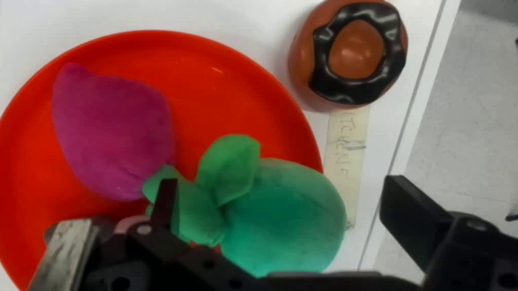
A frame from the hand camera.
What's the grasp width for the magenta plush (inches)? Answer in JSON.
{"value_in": 2.4}
